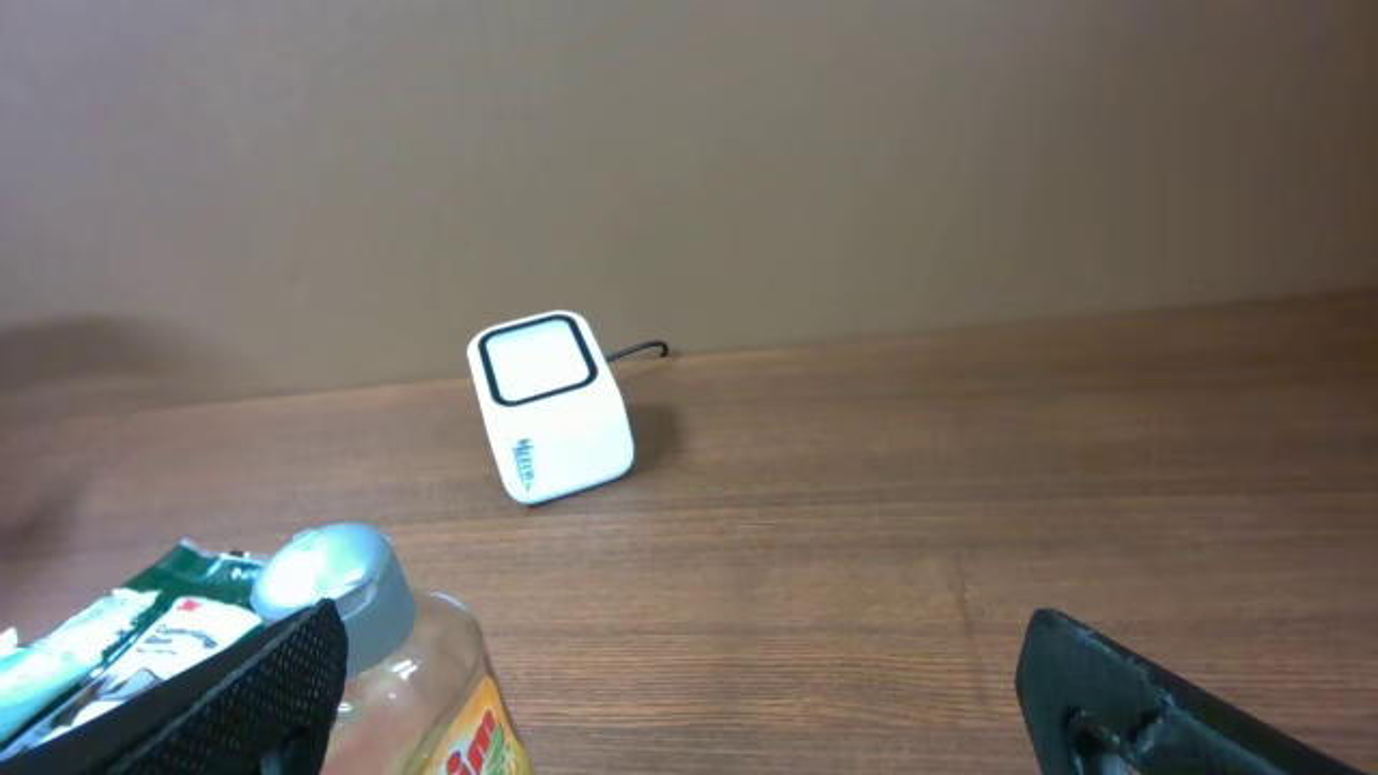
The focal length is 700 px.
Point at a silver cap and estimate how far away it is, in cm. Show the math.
Pixel: (336, 562)
Endpoints: (283, 548), (407, 633)
Span in pixels = √((407 − 283)² + (633 − 548)²) = 150 px
Real span ≈ 3.5 cm
Depth = focal length × real span ÷ span in pixels = 700 × 3.5 ÷ 150 = 16.3 cm
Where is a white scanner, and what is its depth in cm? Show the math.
Pixel: (552, 405)
Endpoints: (484, 423), (617, 385)
Span in pixels = √((617 − 484)² + (423 − 385)²) = 138 px
Real span ≈ 8.9 cm
Depth = focal length × real span ÷ span in pixels = 700 × 8.9 ÷ 138 = 45.1 cm
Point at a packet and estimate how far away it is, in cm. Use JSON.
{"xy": [194, 616], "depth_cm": 37.9}
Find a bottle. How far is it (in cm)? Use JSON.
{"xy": [423, 722], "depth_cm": 16.9}
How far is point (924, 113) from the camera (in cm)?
52.0
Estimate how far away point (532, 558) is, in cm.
41.0
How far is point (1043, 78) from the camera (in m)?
0.499
